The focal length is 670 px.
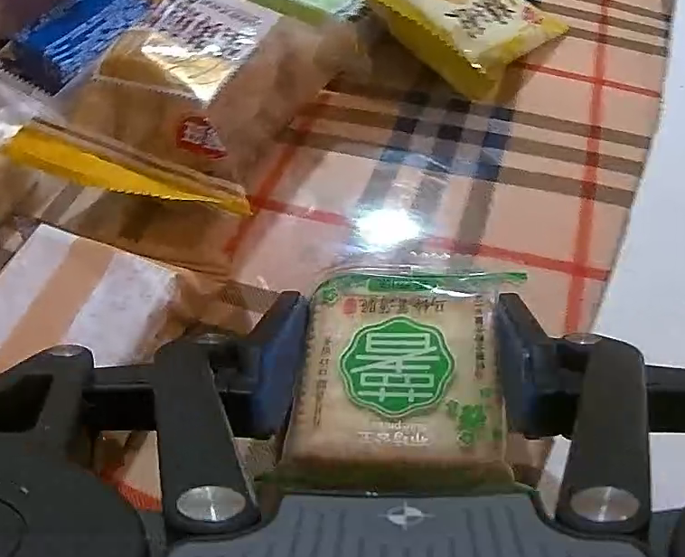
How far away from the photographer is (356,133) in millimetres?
228

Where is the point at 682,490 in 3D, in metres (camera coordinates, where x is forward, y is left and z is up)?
(0.139, -0.078, -0.054)

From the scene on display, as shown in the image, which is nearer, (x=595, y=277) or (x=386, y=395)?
(x=386, y=395)

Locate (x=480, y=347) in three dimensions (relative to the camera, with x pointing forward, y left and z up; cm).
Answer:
(12.7, -2.6, -1.4)

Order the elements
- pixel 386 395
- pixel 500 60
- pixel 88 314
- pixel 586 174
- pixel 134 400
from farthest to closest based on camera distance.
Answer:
pixel 500 60
pixel 586 174
pixel 88 314
pixel 386 395
pixel 134 400

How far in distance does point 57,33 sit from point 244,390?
20.4 cm

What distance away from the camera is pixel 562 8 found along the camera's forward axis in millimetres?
272

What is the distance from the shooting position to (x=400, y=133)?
22.7 cm

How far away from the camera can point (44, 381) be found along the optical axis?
0.09 meters

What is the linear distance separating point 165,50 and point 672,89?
0.19 metres

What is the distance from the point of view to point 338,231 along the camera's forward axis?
0.664 ft

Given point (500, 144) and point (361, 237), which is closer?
point (361, 237)

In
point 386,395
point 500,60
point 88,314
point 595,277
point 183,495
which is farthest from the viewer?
point 500,60

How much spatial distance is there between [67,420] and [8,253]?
5.47 inches

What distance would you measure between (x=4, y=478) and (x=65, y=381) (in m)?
0.02

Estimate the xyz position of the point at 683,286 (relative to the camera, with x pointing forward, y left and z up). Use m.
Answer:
(0.180, -0.099, -0.006)

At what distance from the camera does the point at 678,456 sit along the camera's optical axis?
14.3 cm

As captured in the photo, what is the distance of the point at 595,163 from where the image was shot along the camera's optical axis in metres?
0.21

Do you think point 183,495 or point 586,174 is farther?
point 586,174

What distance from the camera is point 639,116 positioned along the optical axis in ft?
0.75

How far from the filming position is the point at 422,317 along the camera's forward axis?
0.13m

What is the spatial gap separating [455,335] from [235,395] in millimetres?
50

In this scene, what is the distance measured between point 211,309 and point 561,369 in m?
0.11
